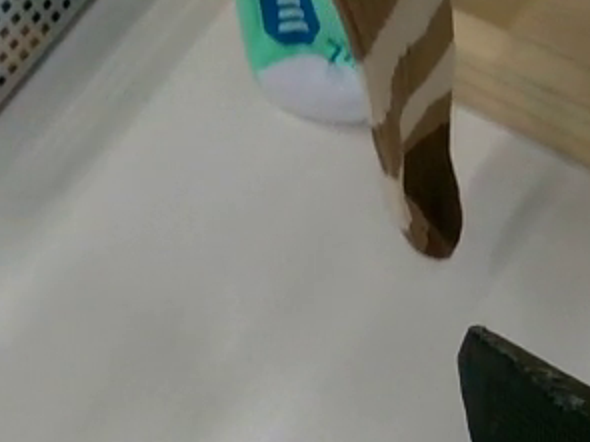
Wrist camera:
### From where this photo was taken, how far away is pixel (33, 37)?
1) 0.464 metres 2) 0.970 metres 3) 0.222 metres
1) 0.464 metres

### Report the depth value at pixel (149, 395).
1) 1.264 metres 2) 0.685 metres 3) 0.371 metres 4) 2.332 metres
3) 0.371 metres

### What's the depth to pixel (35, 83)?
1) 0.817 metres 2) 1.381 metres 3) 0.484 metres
3) 0.484 metres

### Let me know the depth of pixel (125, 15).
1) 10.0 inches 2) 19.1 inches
2) 19.1 inches

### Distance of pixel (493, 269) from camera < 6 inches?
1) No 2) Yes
1) No

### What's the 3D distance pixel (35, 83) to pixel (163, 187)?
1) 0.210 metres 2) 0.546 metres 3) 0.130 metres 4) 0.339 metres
3) 0.130 metres

